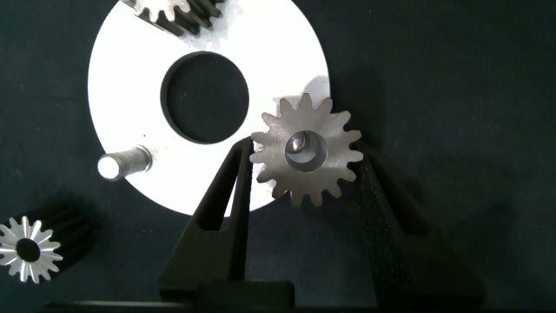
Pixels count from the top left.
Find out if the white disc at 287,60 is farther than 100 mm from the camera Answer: yep
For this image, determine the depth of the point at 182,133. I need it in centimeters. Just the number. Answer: 16.5
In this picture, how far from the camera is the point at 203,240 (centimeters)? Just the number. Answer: 7.3
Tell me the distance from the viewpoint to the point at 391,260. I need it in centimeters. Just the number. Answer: 7.9
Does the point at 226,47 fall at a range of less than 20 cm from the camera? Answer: yep
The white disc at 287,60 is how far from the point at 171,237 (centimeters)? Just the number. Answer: 12.9
